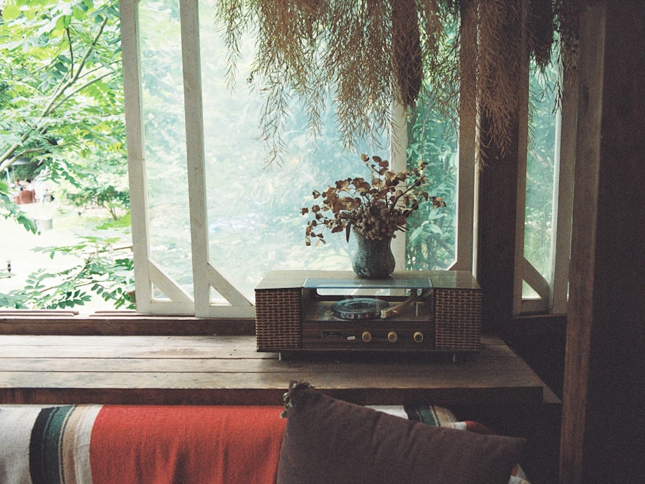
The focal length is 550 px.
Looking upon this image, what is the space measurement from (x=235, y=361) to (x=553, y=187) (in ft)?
4.59

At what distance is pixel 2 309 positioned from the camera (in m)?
2.46

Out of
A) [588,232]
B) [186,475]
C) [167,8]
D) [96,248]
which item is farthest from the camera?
[96,248]

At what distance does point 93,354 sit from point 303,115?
122 cm

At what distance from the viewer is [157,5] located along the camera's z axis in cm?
216

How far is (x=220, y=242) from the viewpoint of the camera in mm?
2288

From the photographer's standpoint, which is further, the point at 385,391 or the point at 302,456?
the point at 385,391

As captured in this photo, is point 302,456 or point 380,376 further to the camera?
point 380,376

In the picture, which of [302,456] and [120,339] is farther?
[120,339]

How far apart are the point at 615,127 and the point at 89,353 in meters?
1.89

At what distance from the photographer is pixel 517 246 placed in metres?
2.16

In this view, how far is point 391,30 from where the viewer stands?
3.76 feet

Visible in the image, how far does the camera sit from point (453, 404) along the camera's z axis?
1786mm

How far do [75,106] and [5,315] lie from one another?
146 cm

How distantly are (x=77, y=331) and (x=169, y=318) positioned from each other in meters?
0.40

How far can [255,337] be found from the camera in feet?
7.42

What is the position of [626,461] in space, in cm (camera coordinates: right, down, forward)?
(68, 49, 122)

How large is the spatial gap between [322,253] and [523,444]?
122cm

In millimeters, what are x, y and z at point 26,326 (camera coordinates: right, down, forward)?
(-1252, 357, 2337)

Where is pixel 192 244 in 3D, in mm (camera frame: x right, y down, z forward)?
(-534, 12, 2265)

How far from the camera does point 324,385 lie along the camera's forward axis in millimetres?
1728

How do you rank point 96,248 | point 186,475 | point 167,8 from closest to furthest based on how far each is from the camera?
1. point 186,475
2. point 167,8
3. point 96,248

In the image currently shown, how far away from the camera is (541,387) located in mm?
1722
